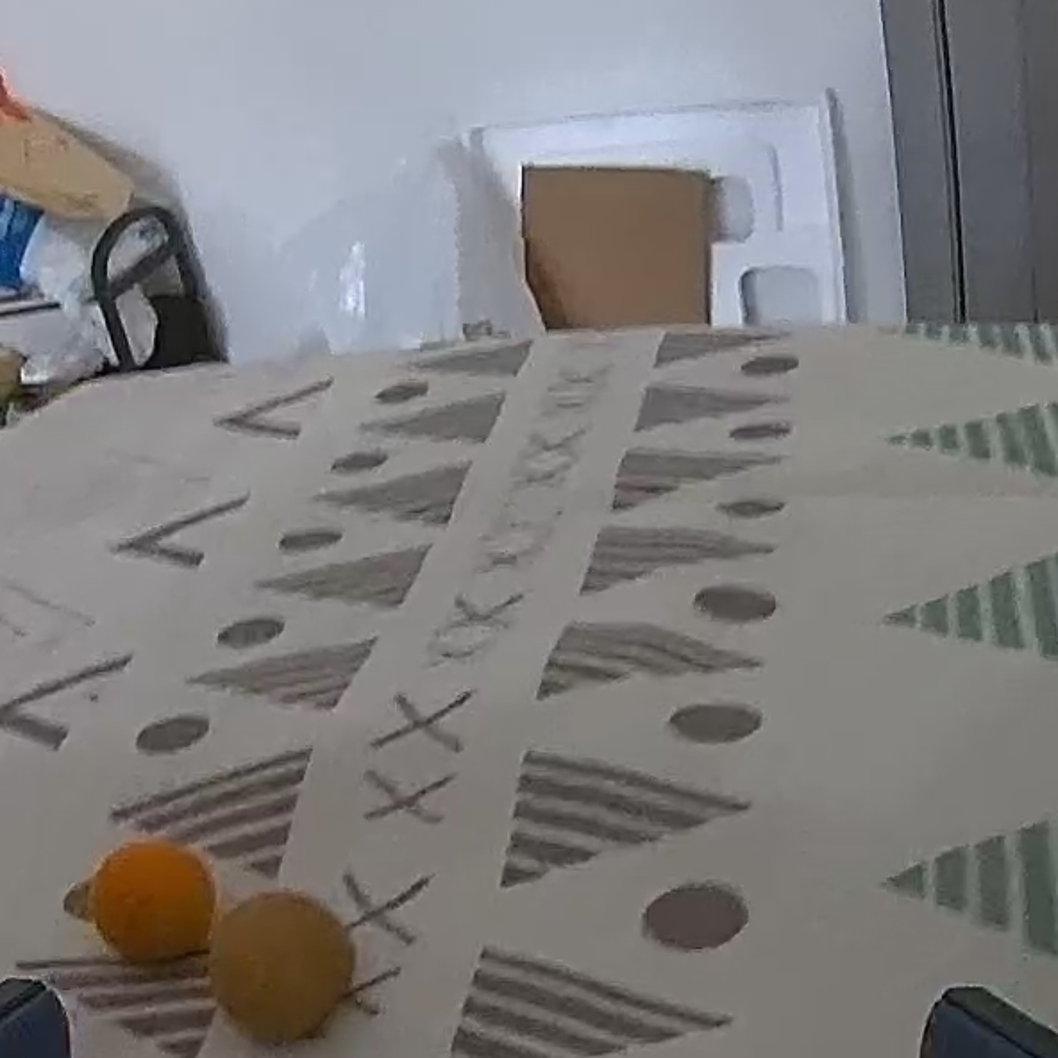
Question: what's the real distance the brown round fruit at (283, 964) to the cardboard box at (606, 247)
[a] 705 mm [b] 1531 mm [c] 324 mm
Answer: [b]

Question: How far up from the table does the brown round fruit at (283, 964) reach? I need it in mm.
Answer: 20 mm

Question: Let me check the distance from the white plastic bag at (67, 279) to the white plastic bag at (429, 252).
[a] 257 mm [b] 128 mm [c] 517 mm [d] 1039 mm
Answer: [c]

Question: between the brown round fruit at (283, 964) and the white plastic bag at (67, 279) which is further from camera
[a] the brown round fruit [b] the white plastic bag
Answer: [b]

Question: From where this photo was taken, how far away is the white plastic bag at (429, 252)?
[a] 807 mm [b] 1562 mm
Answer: [b]

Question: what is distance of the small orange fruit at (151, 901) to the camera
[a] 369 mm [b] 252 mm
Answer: [b]

